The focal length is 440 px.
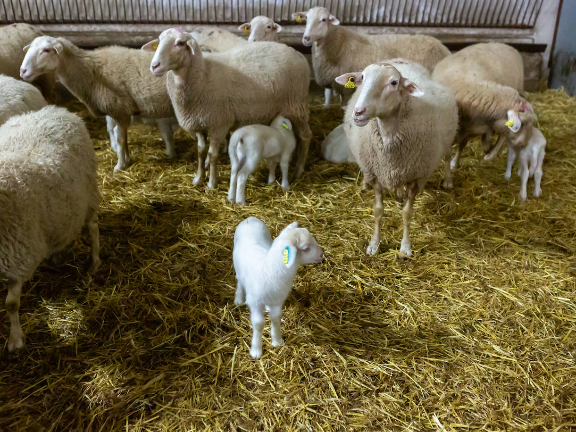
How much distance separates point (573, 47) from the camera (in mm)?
7787

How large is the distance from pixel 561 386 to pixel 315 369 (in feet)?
5.15

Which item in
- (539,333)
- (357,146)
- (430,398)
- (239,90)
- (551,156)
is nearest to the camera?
(430,398)

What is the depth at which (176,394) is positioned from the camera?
2696 mm

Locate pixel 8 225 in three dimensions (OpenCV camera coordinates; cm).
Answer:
(-170, 6, 268)

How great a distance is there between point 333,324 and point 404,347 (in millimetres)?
520

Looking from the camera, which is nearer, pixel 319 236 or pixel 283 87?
pixel 319 236

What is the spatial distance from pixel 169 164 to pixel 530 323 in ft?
14.0

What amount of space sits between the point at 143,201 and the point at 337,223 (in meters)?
2.07

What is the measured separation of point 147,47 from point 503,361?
4.51 m

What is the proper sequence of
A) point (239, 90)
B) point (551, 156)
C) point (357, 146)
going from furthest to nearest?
point (551, 156)
point (239, 90)
point (357, 146)

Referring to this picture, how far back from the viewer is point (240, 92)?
15.9 ft

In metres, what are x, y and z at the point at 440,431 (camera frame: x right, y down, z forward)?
(0.87, 1.23, 2.51)

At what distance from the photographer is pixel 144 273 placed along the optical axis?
12.1ft

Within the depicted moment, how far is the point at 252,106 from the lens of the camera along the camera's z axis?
16.2ft

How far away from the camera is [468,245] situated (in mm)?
4194

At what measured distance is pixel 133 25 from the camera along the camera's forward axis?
23.4ft

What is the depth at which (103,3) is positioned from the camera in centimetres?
702

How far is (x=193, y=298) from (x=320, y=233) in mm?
1430

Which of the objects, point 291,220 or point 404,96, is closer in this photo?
point 404,96

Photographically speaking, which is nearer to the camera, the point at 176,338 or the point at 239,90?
the point at 176,338

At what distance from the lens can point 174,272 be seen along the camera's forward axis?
3.71 m

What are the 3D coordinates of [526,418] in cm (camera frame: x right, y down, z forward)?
(141, 120, 261)
